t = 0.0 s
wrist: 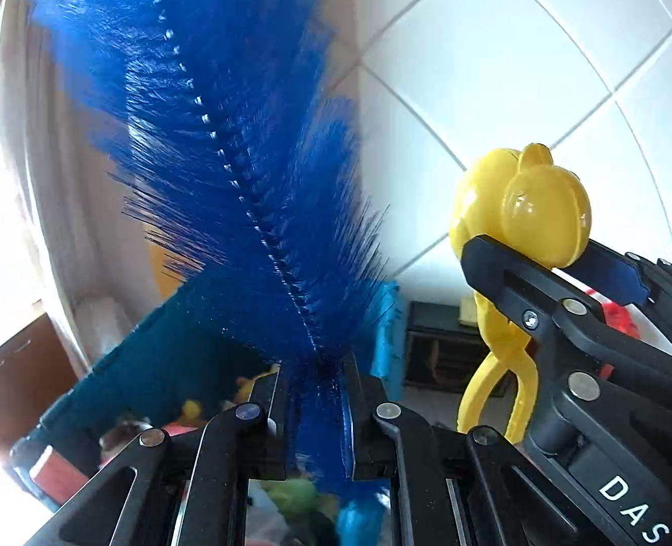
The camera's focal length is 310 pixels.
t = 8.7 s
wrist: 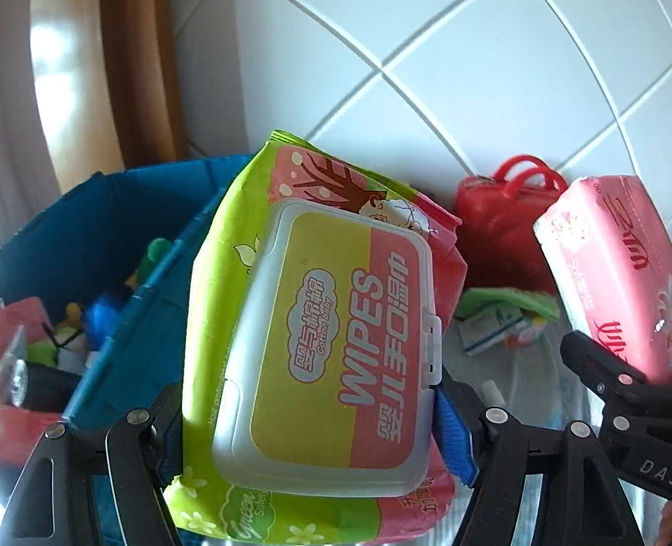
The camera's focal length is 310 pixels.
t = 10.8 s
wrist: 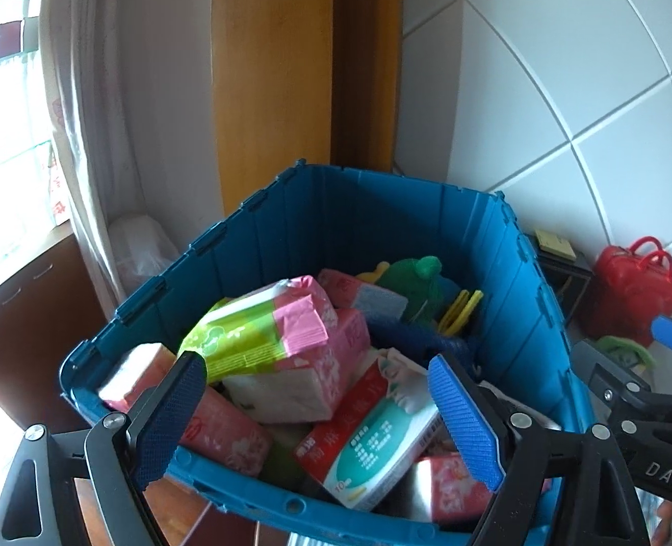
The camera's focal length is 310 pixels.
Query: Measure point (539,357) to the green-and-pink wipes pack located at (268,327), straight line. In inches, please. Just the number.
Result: 9.8
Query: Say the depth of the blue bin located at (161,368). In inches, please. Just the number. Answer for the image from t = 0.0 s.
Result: 18.0
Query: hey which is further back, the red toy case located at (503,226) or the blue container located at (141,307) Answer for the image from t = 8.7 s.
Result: red toy case
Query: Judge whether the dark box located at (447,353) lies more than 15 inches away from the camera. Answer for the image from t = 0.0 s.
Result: yep
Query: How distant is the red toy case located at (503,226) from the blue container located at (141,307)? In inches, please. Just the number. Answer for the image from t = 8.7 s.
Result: 21.4
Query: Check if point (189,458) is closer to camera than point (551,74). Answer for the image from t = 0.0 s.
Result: yep
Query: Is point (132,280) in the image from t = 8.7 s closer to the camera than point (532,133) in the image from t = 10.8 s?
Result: yep
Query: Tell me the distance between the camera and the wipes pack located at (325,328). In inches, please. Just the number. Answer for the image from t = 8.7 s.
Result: 3.6
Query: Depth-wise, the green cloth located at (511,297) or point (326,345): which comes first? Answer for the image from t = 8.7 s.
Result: point (326,345)
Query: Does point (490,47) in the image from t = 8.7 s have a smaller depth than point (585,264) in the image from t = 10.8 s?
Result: yep
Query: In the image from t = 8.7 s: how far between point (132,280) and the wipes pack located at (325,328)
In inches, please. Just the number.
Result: 19.9
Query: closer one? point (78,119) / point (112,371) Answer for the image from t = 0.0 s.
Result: point (112,371)
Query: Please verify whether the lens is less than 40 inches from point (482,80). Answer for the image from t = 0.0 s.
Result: yep
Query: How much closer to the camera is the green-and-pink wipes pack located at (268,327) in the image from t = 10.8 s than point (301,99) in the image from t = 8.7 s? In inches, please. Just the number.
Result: 15.6
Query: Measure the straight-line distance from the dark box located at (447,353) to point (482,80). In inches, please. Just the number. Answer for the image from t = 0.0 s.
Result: 22.7
